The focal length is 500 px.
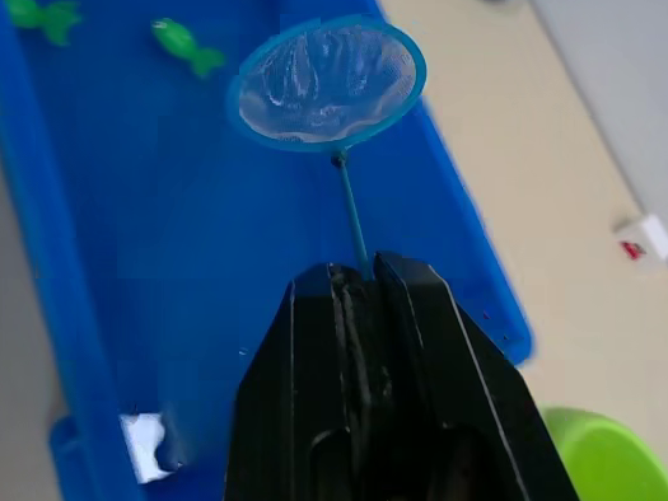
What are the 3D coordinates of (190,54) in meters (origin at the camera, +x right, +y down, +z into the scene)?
(-0.076, -0.104, 0.261)

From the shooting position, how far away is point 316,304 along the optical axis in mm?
70

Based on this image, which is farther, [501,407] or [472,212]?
[472,212]

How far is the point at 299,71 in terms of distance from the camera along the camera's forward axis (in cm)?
19.3

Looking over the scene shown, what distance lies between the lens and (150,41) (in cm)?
26.0

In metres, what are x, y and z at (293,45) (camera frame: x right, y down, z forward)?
(-0.016, -0.080, 0.193)

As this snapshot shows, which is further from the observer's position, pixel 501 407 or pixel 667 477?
pixel 667 477

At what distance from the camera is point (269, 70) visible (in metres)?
0.194

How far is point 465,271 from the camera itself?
245 mm

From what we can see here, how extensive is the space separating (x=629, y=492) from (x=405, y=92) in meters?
0.229

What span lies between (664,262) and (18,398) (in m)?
0.630

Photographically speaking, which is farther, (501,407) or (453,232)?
(453,232)

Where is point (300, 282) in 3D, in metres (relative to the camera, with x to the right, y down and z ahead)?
(-0.005, 0.005, 0.076)

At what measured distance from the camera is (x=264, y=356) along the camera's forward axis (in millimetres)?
64

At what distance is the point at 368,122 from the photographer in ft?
0.611

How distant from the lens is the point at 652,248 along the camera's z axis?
1.721 feet

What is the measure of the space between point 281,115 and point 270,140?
0.43 inches

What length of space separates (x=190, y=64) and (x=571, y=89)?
1.776 feet

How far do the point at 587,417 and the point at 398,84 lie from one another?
189 mm

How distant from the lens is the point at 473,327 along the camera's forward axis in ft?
0.222
